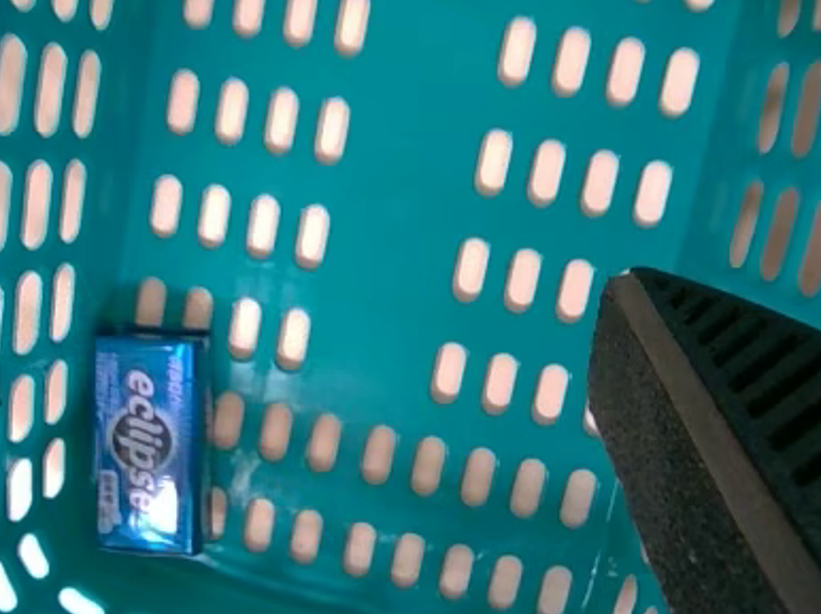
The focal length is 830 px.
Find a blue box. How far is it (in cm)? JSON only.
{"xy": [149, 445], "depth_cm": 28.4}
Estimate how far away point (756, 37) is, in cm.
25.8
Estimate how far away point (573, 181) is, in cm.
28.1
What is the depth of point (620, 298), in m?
0.112
